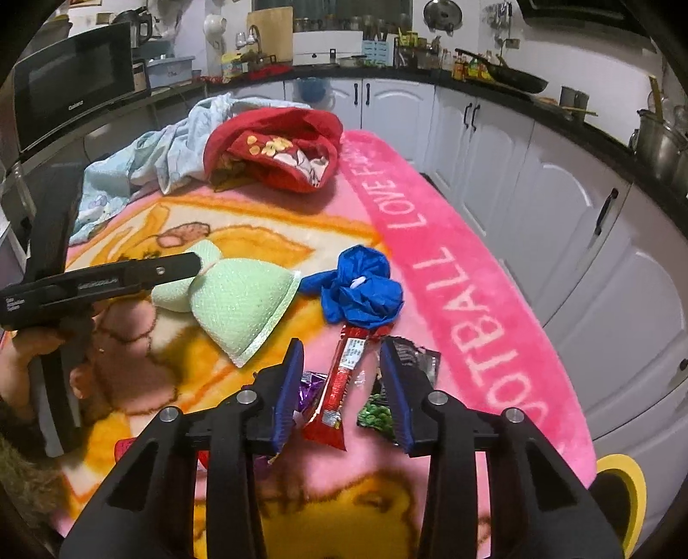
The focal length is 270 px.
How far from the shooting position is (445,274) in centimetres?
24.7

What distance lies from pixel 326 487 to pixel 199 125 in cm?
55.2

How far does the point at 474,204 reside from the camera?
1028 millimetres

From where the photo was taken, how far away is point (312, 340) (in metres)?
0.20

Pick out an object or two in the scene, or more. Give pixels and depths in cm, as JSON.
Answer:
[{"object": "long red snack wrapper", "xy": [339, 387], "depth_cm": 14.5}, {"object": "light blue patterned cloth", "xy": [171, 150], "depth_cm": 35.0}, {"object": "pink cartoon-bear fleece blanket", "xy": [465, 275], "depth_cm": 24.8}, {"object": "crinkly purple foil wrapper", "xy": [308, 387], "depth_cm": 16.1}]

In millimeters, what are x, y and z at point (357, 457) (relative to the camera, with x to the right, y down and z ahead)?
(10, 109, 138)

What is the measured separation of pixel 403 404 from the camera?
8.1 centimetres

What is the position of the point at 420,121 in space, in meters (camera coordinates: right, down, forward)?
(0.450, -0.921, 1.266)

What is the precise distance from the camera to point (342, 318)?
20.6 centimetres

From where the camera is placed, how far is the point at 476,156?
93.5cm

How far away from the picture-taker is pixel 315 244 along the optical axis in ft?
0.91

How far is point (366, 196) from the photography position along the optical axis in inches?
13.74

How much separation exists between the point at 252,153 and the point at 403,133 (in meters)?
1.34

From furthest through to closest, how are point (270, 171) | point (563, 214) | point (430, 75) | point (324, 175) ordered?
point (430, 75) > point (563, 214) > point (270, 171) > point (324, 175)

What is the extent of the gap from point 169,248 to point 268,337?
193 millimetres

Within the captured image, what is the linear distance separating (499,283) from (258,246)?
0.26m

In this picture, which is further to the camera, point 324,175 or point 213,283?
point 324,175

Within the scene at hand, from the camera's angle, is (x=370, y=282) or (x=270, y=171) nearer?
(x=370, y=282)
